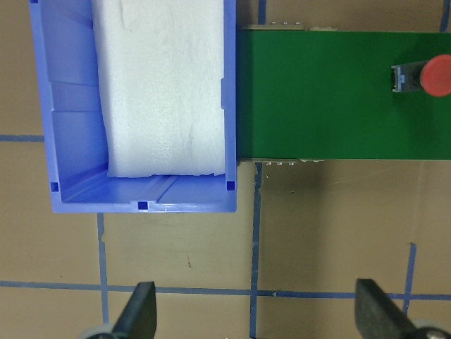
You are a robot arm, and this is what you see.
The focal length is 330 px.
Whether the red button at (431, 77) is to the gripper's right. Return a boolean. True
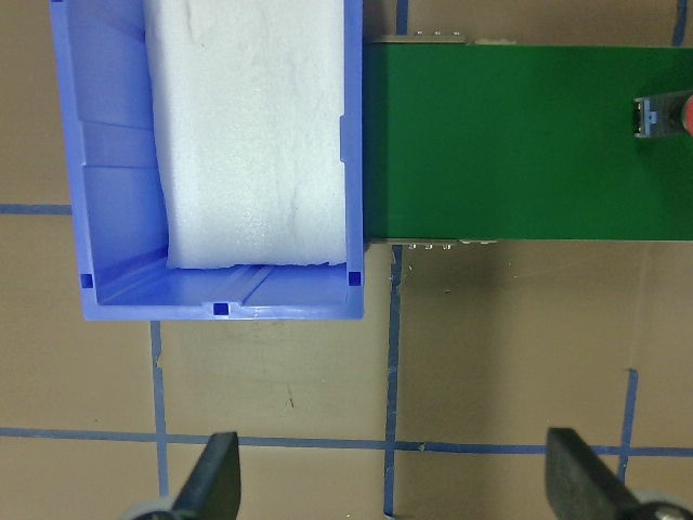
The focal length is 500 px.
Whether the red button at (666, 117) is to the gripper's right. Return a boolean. True
